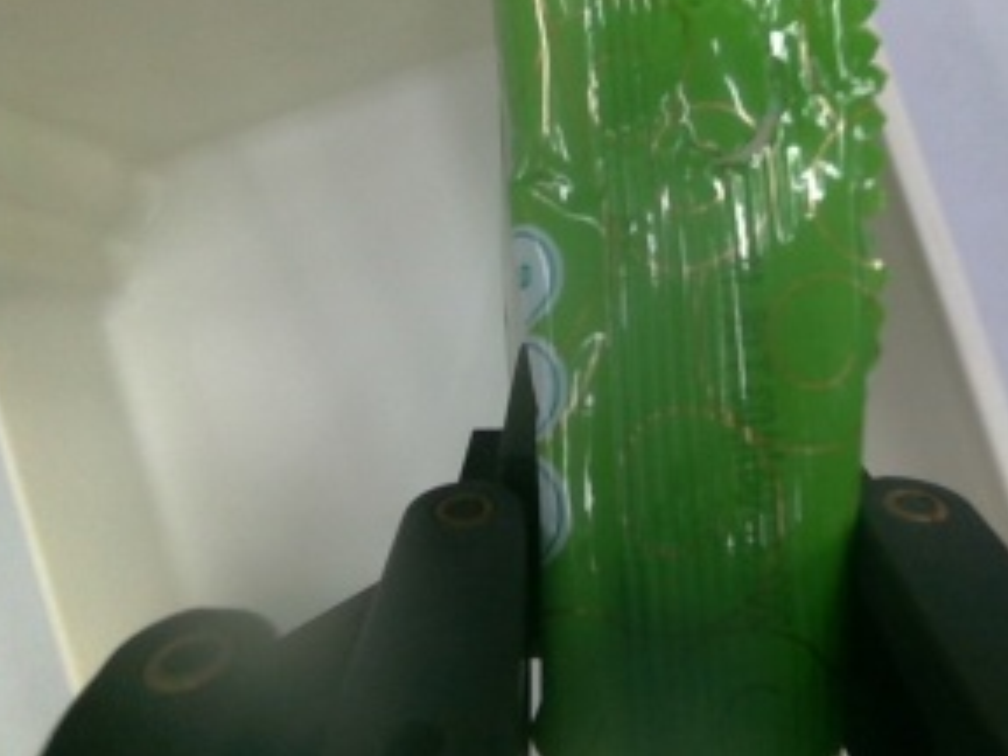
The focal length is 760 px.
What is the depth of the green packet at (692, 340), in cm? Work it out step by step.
Physical span ≈ 3.3 cm
Edges: (529, 347), (872, 333)
Apparent span = √((872 − 529)² + (347 − 333)²) = 343 px
Depth = focal length × physical span ÷ apparent span = 760 × 3.3 ÷ 343 = 7.3 cm
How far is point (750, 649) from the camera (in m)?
0.072
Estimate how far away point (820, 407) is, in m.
0.072
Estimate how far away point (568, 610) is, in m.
0.073
